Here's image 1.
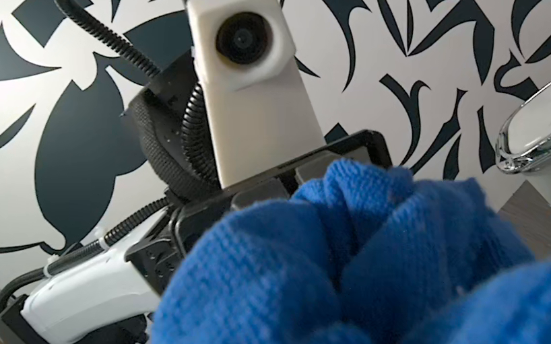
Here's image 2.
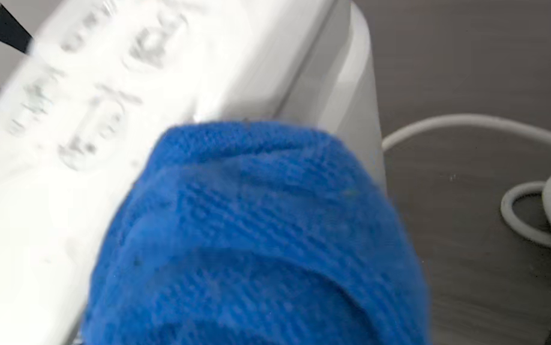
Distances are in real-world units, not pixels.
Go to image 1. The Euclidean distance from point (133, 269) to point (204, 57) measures 0.253 m.
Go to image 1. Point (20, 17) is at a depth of 0.691 m.
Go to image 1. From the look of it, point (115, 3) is 0.690 m from the camera.
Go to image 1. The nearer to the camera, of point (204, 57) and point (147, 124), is point (204, 57).
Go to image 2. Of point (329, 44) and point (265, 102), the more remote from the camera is point (329, 44).
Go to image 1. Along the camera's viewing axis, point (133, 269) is 0.387 m out.
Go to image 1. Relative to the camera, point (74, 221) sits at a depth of 0.756 m.
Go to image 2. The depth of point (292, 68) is 0.126 m.
